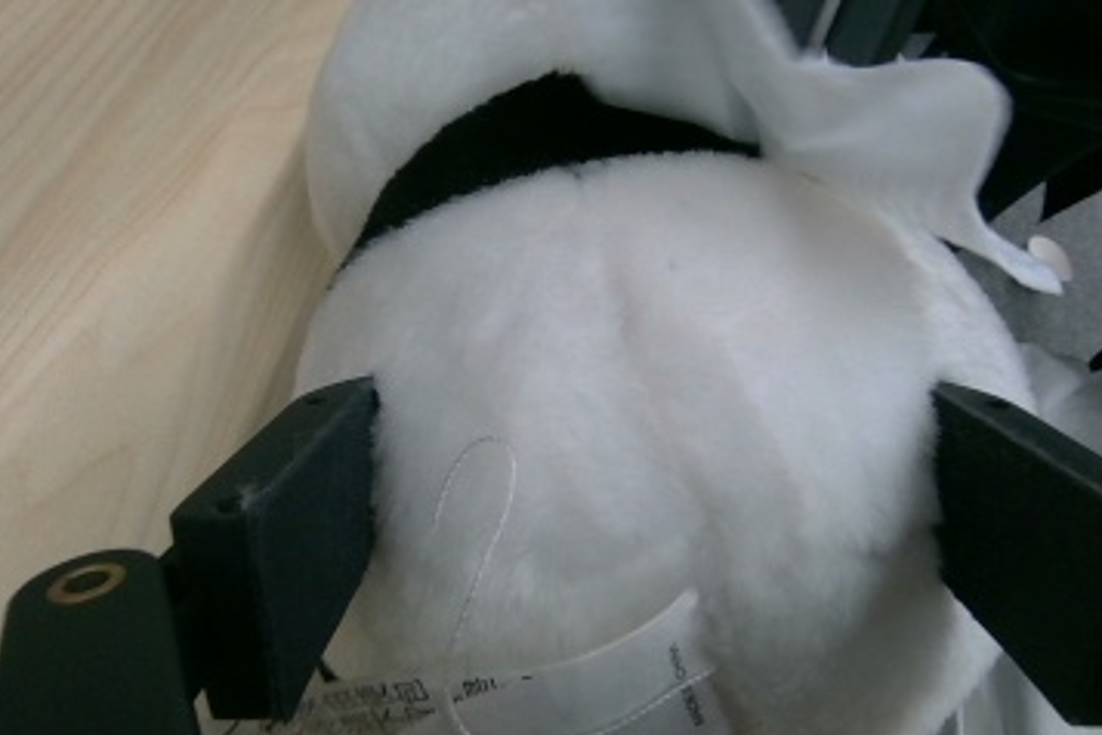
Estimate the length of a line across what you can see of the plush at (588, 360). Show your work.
Actual size ≈ 10.6 cm
Edges: (308, 347), (1027, 382)
Size in pixels = sqrt((1027 - 308)^2 + (382 - 347)^2) = 720 px
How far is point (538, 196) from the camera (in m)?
0.096
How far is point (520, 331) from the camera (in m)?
0.088
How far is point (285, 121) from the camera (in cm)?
22.9
